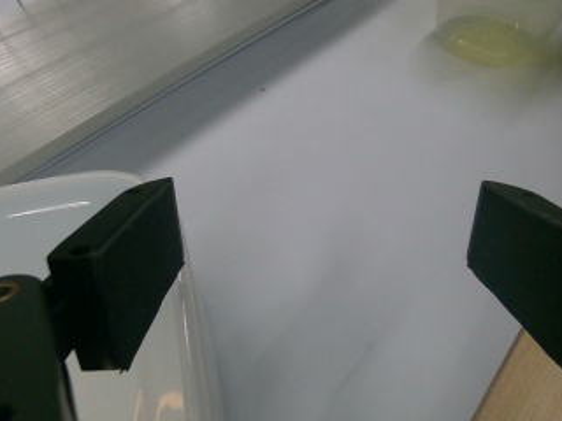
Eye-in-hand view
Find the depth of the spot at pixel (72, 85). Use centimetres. That's 24.1 centimetres.
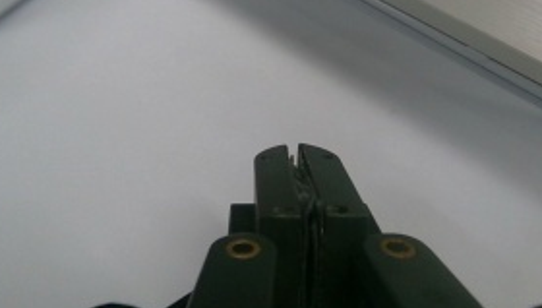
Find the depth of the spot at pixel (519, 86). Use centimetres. That's 17.5 centimetres.
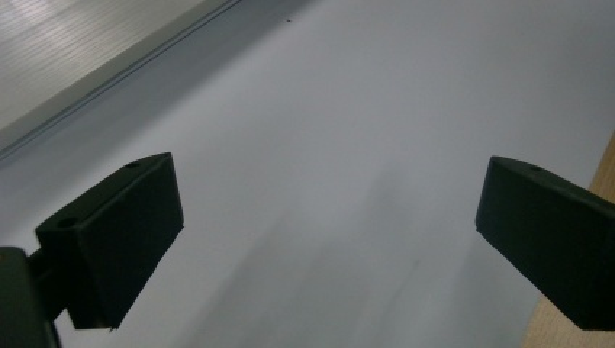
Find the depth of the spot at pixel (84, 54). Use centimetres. That's 18.2 centimetres.
